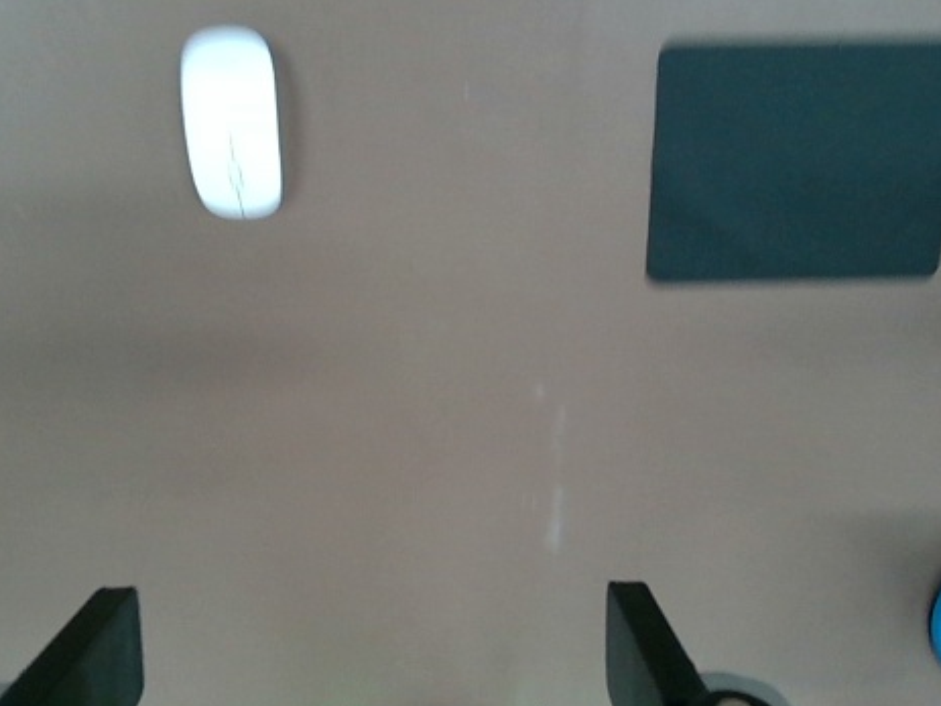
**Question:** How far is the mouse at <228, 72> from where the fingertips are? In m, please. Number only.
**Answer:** 0.41

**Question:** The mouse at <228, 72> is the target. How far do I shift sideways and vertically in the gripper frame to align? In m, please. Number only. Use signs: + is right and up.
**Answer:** -0.12, 0.18

